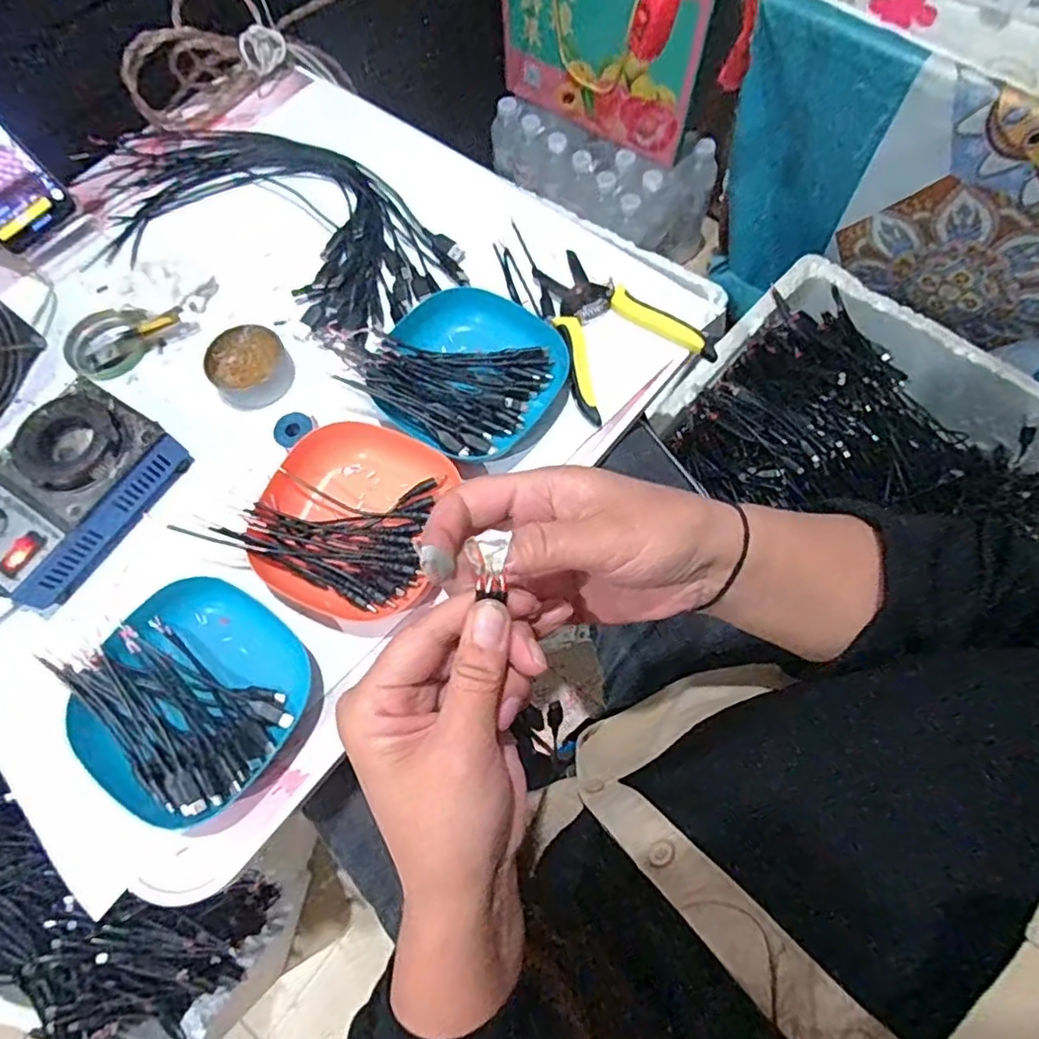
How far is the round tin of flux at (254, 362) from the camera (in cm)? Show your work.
Edges: (203, 367), (294, 367)
Physical span across the line of sight ≈ 7.5 cm
Apparent span = 294 - 203 = 91 px
Focal length ≈ 610 px
Distance from the camera = focal length × physical span / apparent span = 610 × 7.5 / 91 = 50.3 cm
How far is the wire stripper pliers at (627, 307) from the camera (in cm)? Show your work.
Edges: (533, 262), (715, 359)
Physical span across the line of sight ≈ 17.2 cm
Apparent span = √((715 - 533)² + (359 - 262)²) = 206 px
Distance from the camera = focal length × physical span / apparent span = 610 × 17.2 / 206 = 50.9 cm
